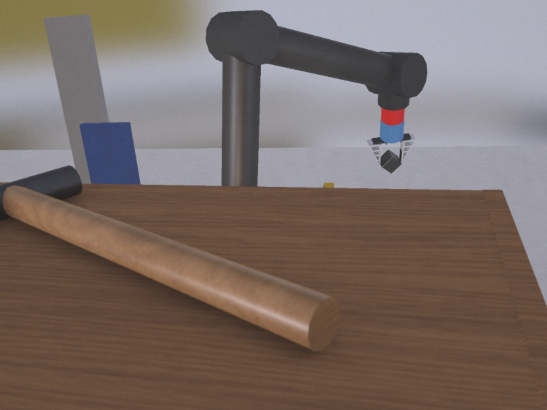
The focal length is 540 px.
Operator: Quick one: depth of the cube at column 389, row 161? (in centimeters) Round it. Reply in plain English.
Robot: Somewhere near 130 centimeters.
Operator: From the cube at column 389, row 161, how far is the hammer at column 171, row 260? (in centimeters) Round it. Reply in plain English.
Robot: Somewhere around 107 centimeters.
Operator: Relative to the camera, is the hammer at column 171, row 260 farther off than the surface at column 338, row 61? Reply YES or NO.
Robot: NO.
